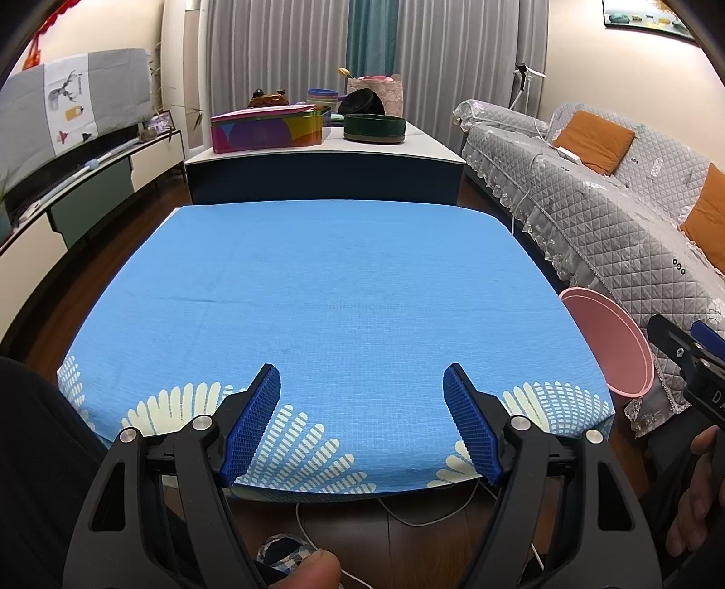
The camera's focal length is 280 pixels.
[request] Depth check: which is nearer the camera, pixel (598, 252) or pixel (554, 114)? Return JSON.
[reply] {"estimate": "pixel (598, 252)"}
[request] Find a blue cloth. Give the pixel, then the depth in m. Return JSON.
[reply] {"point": [335, 290], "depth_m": 0.330}
